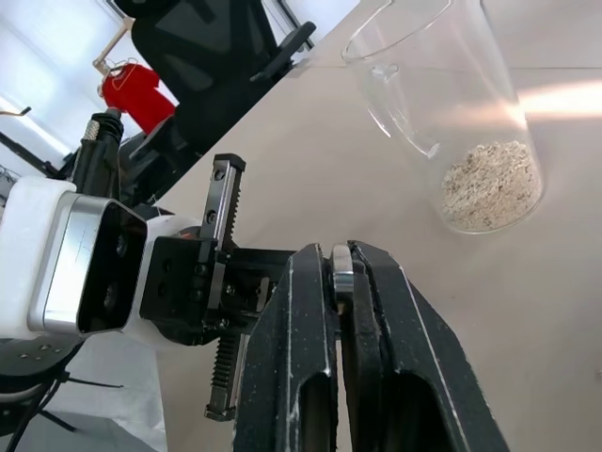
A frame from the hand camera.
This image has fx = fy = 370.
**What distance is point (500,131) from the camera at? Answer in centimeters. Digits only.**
18.6

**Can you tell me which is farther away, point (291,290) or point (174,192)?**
point (174,192)

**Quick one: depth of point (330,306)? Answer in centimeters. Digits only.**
7.1

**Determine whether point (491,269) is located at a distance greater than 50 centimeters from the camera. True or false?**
False

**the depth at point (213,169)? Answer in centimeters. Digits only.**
17.1

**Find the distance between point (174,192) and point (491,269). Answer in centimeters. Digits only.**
51.2

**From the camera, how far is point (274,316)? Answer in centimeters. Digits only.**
6.7

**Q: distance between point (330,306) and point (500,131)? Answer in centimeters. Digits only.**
16.2

